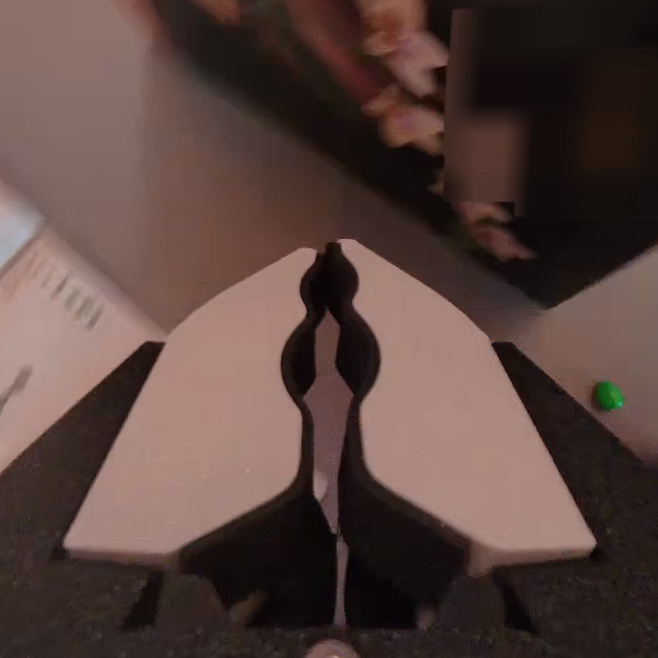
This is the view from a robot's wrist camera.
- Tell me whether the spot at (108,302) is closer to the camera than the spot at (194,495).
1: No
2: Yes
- 1
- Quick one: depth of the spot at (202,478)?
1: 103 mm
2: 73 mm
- 2
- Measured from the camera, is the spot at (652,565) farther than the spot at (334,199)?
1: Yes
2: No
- 2
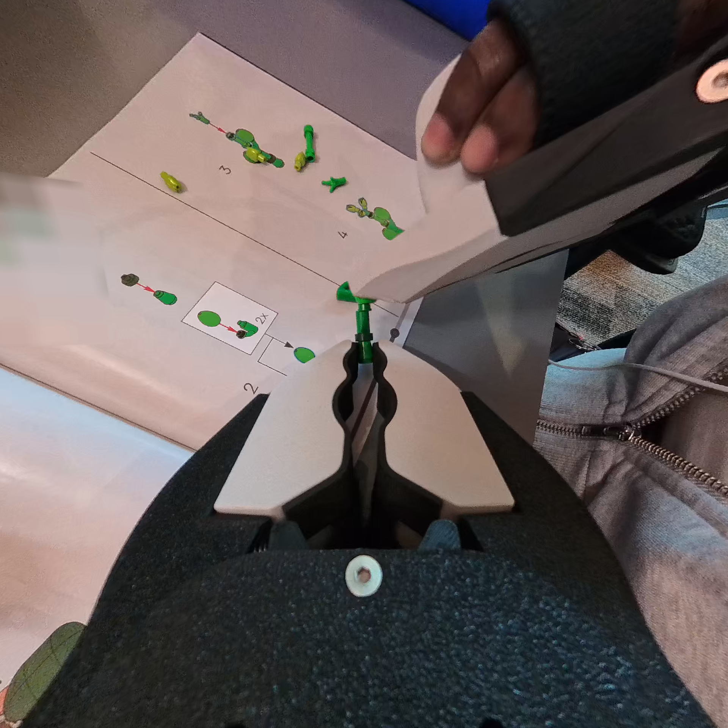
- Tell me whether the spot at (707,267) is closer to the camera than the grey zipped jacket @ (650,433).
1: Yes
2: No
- 2
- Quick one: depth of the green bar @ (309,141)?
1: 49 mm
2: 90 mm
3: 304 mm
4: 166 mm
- 4
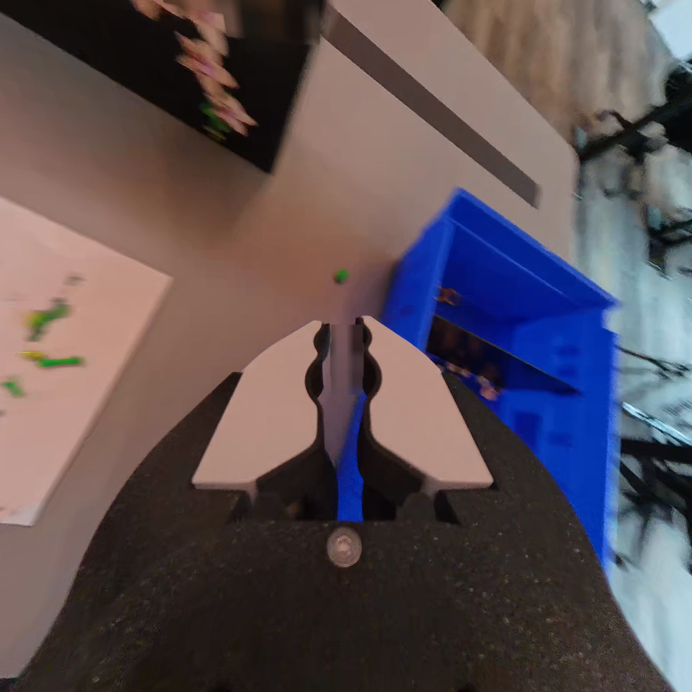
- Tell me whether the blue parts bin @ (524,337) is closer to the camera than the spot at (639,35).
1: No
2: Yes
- 2
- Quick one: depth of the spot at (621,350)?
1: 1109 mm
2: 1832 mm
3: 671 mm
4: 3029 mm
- 2
